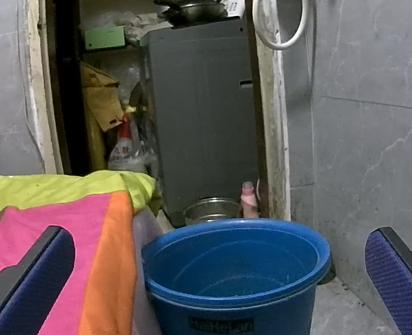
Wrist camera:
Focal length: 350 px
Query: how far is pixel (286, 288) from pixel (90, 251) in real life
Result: 21.0 cm
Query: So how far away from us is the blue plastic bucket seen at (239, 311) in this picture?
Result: 35.8 cm
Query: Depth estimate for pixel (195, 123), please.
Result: 140.1 cm
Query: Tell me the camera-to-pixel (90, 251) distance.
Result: 33.7 cm
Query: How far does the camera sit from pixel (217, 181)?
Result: 147.2 cm
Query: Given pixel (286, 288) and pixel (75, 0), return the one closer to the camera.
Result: pixel (286, 288)
